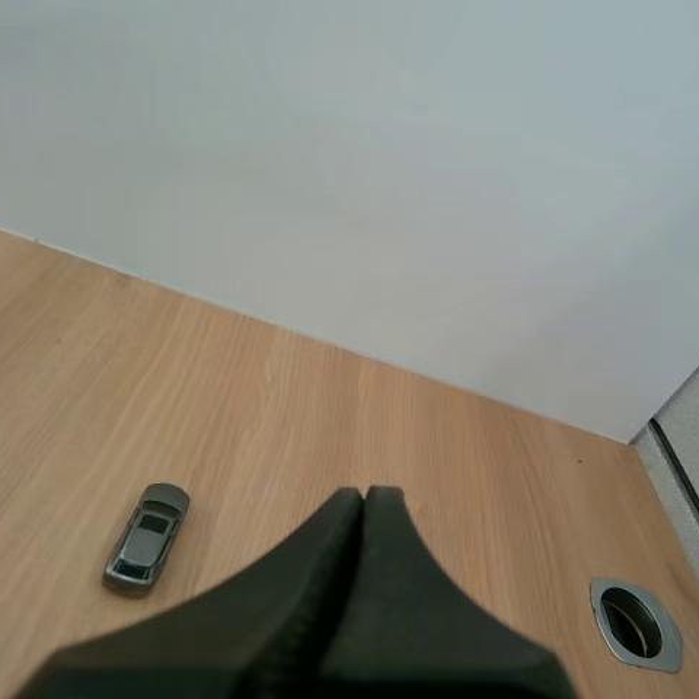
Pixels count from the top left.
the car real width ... 1 inch
